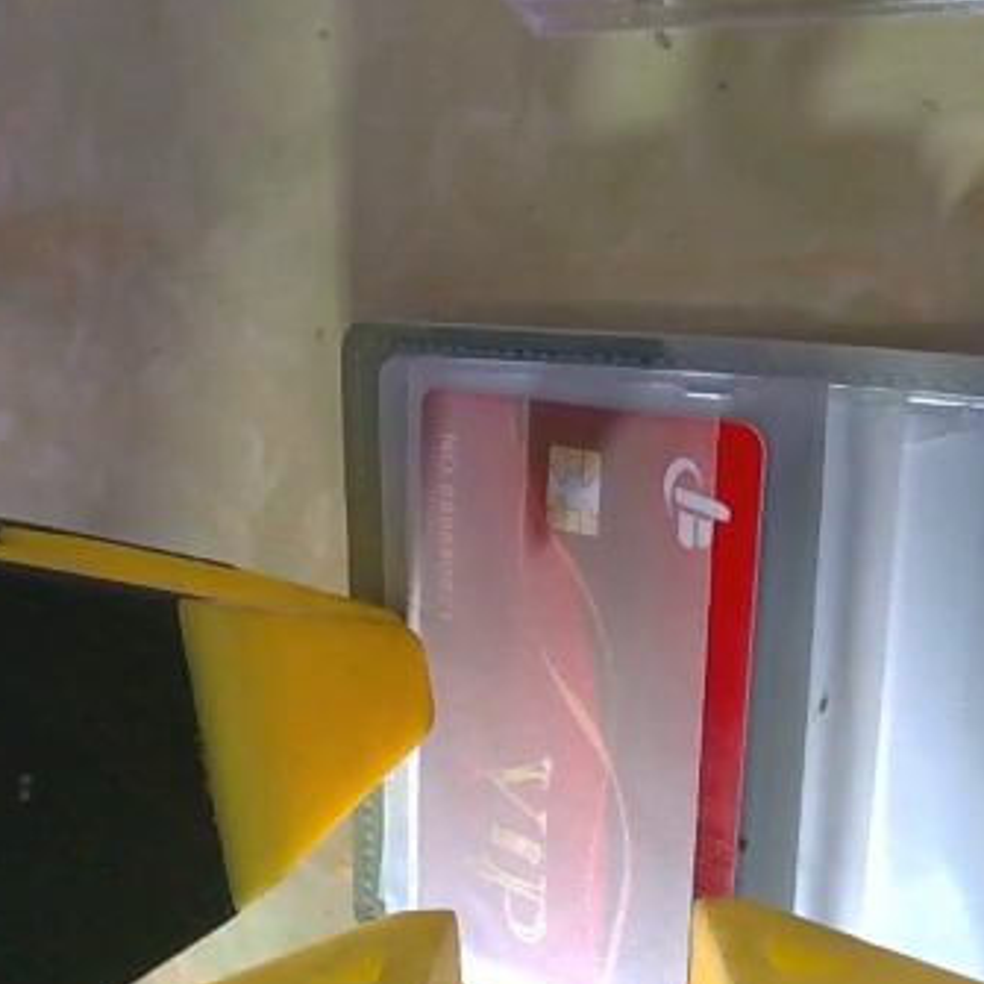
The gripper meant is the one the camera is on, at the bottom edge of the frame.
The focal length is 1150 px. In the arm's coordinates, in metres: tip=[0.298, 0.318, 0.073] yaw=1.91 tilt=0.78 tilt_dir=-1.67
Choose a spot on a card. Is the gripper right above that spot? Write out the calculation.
Card: pixel (588, 685)
Going straight down, the gripper lands at: (863, 786)
Error right in the image: about -0.036 m
Error up in the image: about 0.005 m
Image right, in the arm's axes = (cos(yaw), sin(yaw)) = (cos(1.91), sin(1.91)) = (-0.333, 0.943)
Image up, in the arm's axes = (-sin(yaw), cos(yaw)) = (-0.943, -0.333)
Move = error right * image right + error up * image up = -0.036 * (-0.333, 0.943) + 0.005 * (-0.943, -0.333) = (0.007, -0.036) m
Goal = tip + move = (0.298, 0.318) + (0.007, -0.036) = (0.305, 0.282) m
Distance to move = sqrt(0.007^2 + (-0.036)^2) = 0.037 m
Lined up (within 0.02 m)? 0.037 >= 0.02, so no
